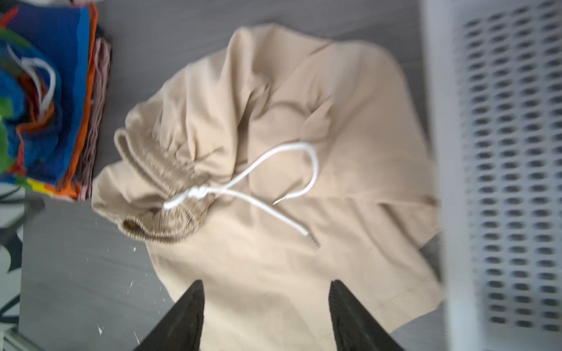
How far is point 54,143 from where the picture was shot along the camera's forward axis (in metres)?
0.345

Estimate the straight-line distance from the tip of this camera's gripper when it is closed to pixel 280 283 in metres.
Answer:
0.165

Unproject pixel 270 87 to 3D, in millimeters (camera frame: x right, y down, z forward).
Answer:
(0, -103, 243)

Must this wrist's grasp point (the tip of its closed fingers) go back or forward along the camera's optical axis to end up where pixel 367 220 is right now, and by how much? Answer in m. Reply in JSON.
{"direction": "forward", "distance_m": 0.114}

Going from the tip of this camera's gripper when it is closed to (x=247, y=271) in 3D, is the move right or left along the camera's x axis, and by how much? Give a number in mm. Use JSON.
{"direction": "left", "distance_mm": 30}

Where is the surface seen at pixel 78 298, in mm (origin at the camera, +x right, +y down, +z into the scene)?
(-391, 232, 398)

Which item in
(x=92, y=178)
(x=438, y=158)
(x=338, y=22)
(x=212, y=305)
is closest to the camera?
(x=438, y=158)

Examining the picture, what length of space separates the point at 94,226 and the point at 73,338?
0.228 m

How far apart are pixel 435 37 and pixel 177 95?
0.976 feet

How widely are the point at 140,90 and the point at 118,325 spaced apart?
1.291ft

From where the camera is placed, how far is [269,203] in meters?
0.242

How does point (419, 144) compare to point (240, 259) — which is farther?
point (240, 259)

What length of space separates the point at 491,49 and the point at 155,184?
0.374 metres

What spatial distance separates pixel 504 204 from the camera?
17.0cm

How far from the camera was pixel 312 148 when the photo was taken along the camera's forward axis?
0.213m

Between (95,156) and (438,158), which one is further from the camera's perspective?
(95,156)

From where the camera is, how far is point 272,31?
0.246 meters

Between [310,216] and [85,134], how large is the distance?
0.424m

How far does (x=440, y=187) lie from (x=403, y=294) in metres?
0.105

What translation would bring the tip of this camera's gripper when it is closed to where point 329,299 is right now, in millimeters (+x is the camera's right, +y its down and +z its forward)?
(29, 6, 1)

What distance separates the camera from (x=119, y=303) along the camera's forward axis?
1.153ft

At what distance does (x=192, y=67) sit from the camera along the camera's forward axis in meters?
0.249

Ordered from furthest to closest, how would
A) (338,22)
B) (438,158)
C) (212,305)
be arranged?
(212,305) → (338,22) → (438,158)

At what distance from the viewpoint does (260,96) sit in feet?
0.780

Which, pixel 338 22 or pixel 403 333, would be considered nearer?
pixel 403 333

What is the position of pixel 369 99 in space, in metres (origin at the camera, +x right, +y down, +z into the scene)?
(0.106, -0.077, 0.212)

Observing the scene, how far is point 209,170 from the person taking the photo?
0.252 metres
